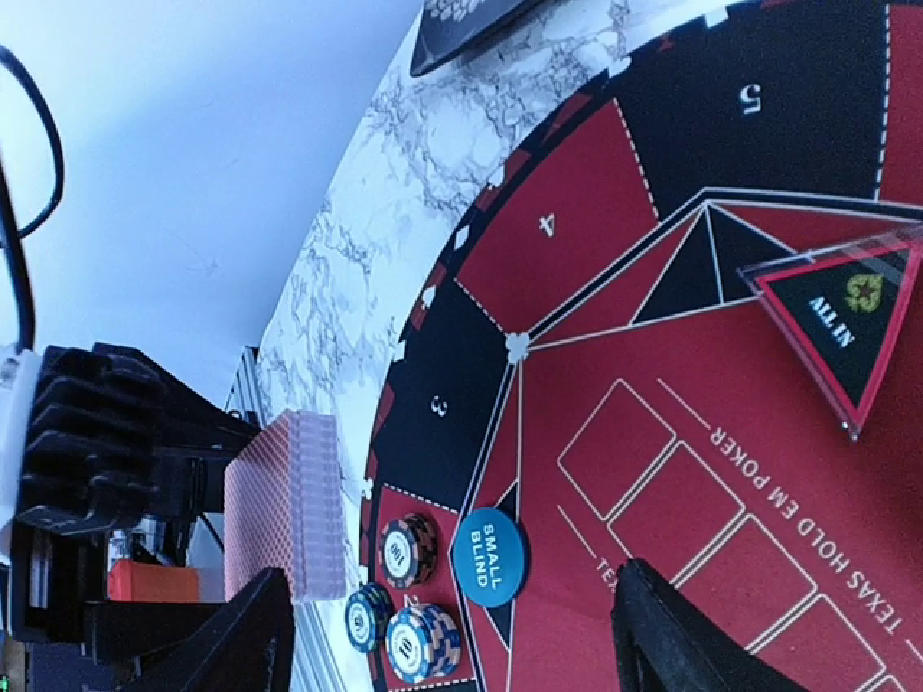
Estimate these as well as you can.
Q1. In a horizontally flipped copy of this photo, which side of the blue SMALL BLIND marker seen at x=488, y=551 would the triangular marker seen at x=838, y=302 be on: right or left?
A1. left

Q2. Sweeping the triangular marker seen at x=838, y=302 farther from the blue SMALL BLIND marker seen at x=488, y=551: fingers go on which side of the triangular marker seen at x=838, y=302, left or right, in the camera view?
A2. left

